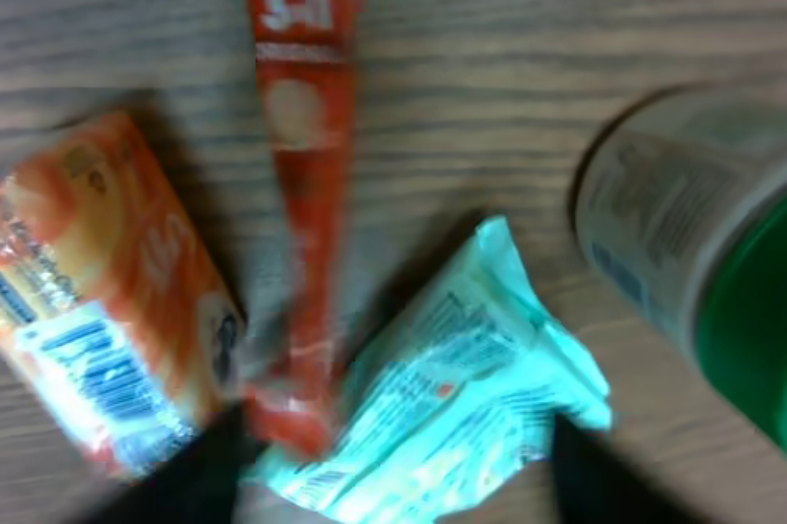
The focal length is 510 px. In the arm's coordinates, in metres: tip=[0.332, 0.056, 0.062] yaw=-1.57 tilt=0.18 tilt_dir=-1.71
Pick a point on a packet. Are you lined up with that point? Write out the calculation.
Packet: at (64, 250)
Where the gripper would land: (360, 255)
Gap right in the picture ≈ -0.057 m
Gap up in the picture ≈ 0.031 m
Picture right, in the arm's axes = (cos(yaw), sin(yaw)) = (cos(-1.57), sin(-1.57)) = (0.001, -1.000)
Picture up, in the arm's axes = (-sin(yaw), cos(yaw)) = (1.000, 0.001)
Move = gap right × picture right + gap up × picture up = -0.057 × (0.001, -1.000) + 0.031 × (1.000, 0.001) = (0.031, 0.057) m
New position = tip + move = (0.332, 0.056) + (0.031, 0.057) = (0.363, 0.113) m
Distance to move = √(0.031² + 0.057²) = 0.065 m
Lined up (within 0.02 m)? 0.065 ≥ 0.02, so no
